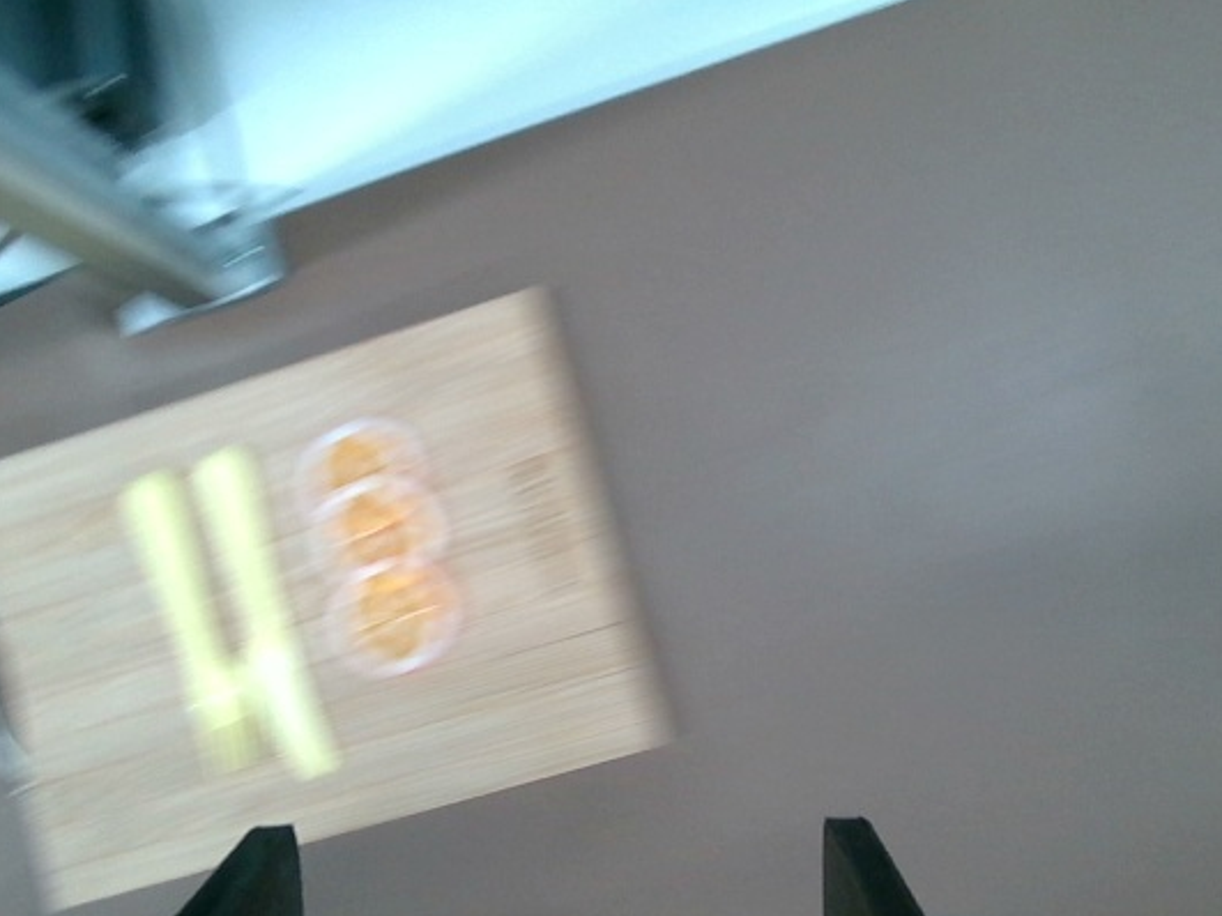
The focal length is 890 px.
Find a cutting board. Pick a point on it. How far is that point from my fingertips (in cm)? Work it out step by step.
Where the fingertips would meet: pixel (563, 838), depth ~ 16.4 cm
Cutting board: pixel (541, 689), depth ~ 44.4 cm
Ahead = object depth - fingertip depth = 44.4 - 16.4 = 28.0 cm
Right of the fingertips ~ -2.9 cm
Down from the fingertips ~ 2.7 cm
Straight-line distance = sqrt(ahead**2 + right**2 + down**2) = sqrt(28.0**2 + (-2.9)**2 + 2.7**2) = 28.3 cm
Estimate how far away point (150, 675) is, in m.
0.46
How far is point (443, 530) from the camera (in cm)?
45.1
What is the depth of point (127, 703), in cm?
45.8
